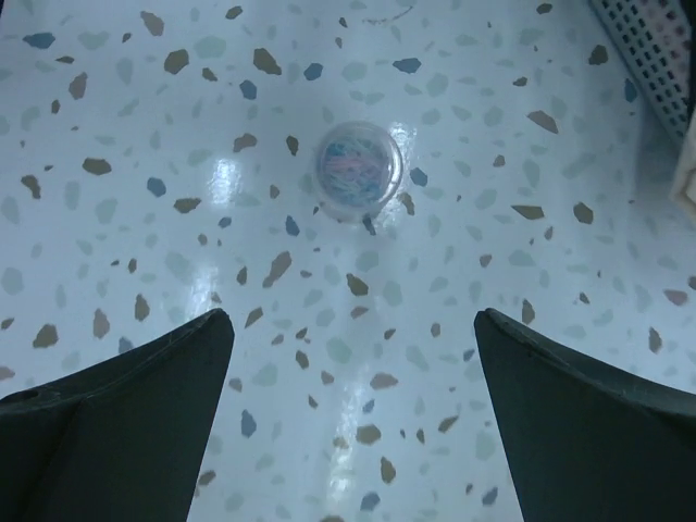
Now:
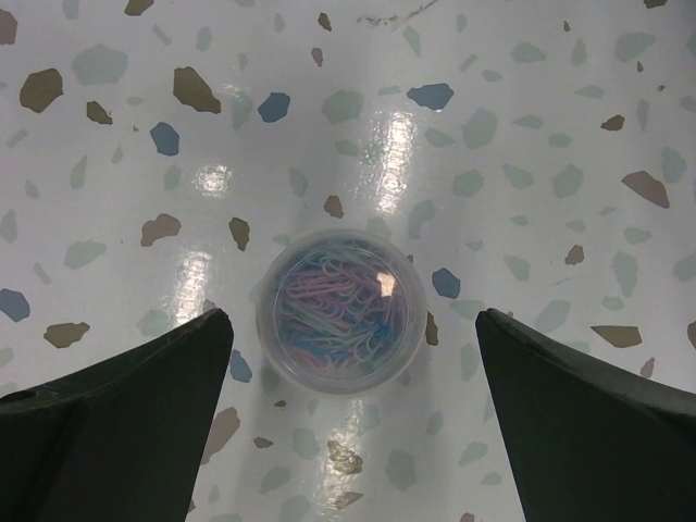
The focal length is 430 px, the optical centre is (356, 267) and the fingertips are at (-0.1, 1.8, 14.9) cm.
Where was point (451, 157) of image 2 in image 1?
[420, 101]
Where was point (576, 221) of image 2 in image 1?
[499, 140]
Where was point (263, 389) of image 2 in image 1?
[307, 239]
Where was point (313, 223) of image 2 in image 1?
[337, 133]
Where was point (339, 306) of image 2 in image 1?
[354, 175]
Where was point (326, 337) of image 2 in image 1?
[347, 191]
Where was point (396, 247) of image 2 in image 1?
[387, 147]
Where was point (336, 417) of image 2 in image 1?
[352, 258]
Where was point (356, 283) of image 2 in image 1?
[363, 162]
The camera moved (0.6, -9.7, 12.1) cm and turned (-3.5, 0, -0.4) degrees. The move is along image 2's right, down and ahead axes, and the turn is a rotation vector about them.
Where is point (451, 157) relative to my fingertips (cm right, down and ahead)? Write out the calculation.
In image 1: (420, 101)
Lens distortion: small
Corrected for the turn = (420, 101) rotated by (3.5, 0, 0.4) degrees = (423, 71)
Disparity in y = 71 - 157 = -86 px
Pixels from centre = 71 - 267 = -196 px
Depth = (focal length * move down - pixels from centre * move ahead) / disparity = (430 * (-9.7) - (-196) * 12.1) / (-86) = (-4171 - (-2371.6)) / (-86) = -1799.4 / (-86) = 20.9 cm
Right of the camera = (x - centre x) * depth / focal length = (451 - 356) * 20.9 / 430 = 4.6 cm
Down from the camera = (y - centre y) * depth / focal length = (157 - 267) * 20.9 / 430 = -5.3 cm
From the fingertips = (right, down, depth) - fingertips = (4.6, -5.3, 20.9) - (-0.1, 1.8, 14.9) = (4.7, -7.1, 6.0) cm
Between the fingers? no
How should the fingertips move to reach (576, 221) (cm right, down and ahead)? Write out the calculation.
In image 1: (499, 140)
Lens distortion: small
Corrected for the turn = (499, 140) rotated by (3.5, 0, 0.4) degrees = (503, 112)
Disparity in y = 112 - 221 = -109 px
Pixels from centre = 112 - 267 = -155 px
Depth = (focal length * move down - pixels from centre * move ahead) / disparity = (430 * (-9.7) - (-155) * 12.1) / (-109) = (-4171 - (-1875.5)) / (-109) = -2295.5 / (-109) = 21.1 cm
Right of the camera: about 11.0 cm
Down from the camera: about -2.3 cm
From the fingertips = (right, down, depth) - fingertips = (11.0, -2.3, 21.1) - (-0.1, 1.8, 14.9) = (11.1, -4.1, 6.2) cm
Between the fingers? no
